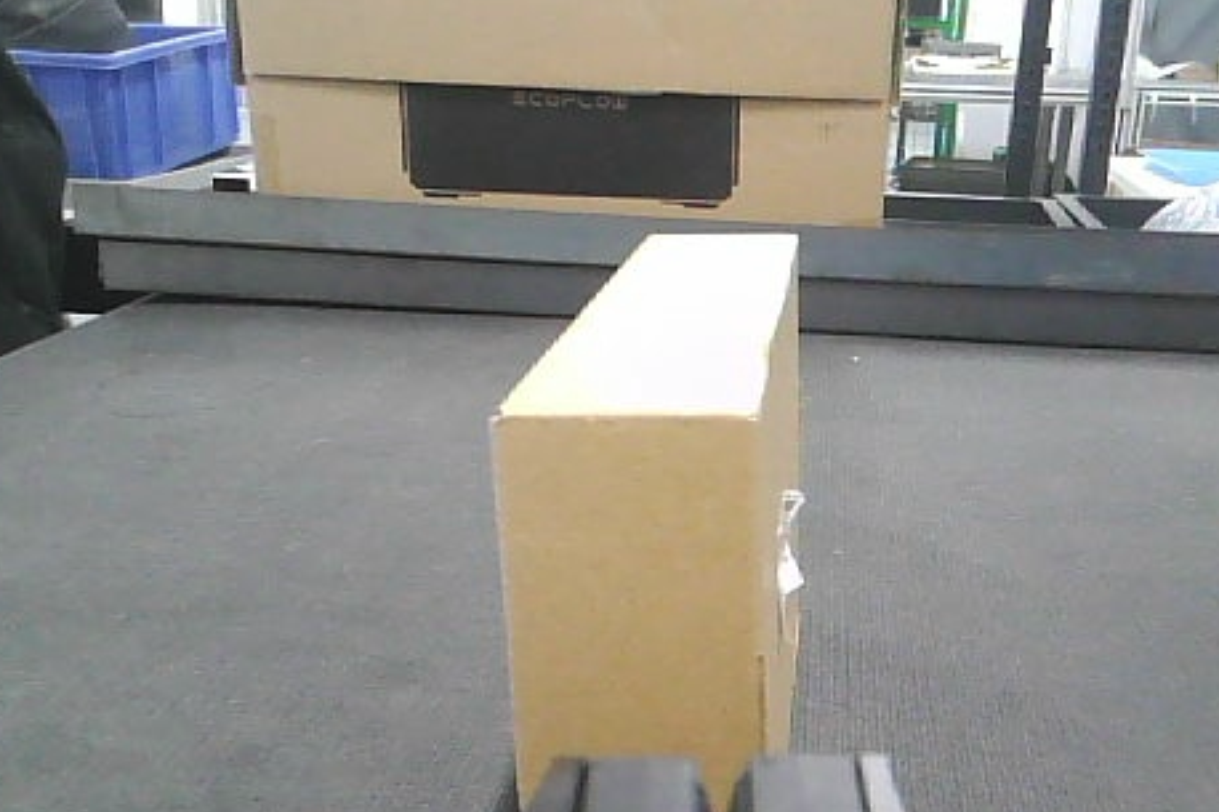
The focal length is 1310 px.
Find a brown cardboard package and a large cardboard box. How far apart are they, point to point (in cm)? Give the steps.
Brown cardboard package: at (658, 507), depth ≈ 27.4 cm
Large cardboard box: at (568, 46), depth ≈ 91.4 cm
Offset in the image plane ≈ 30.9 cm
Depth offset = 91.4 − 27.4 = 64.0 cm
Distance = √(offset in the image plane² + depth offset²) = √(30.9² + 64.0²) = 71.1 cm
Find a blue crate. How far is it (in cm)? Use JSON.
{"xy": [129, 94], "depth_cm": 157.6}
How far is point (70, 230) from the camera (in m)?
1.185
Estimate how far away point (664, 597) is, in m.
0.287
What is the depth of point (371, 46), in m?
0.921
